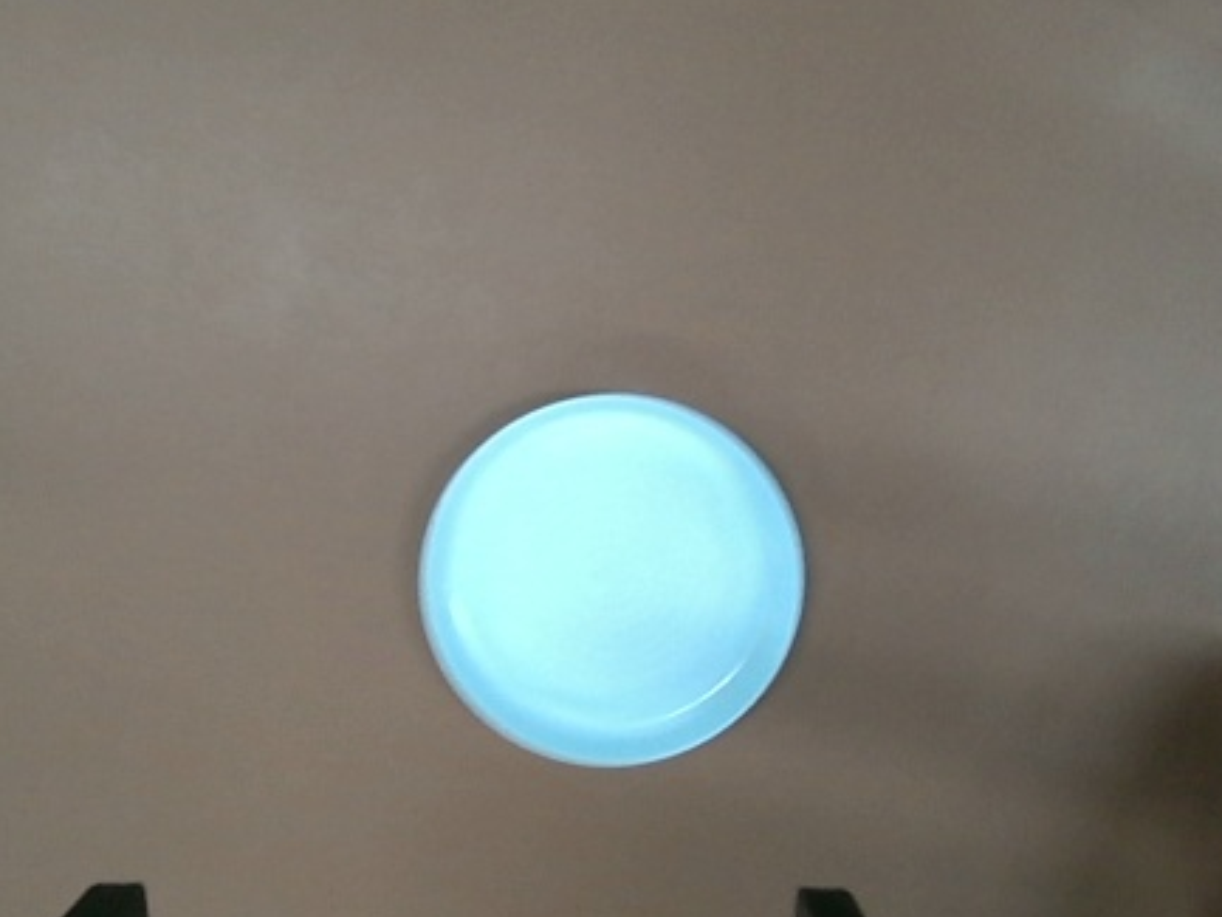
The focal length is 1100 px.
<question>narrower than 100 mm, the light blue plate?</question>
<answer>no</answer>
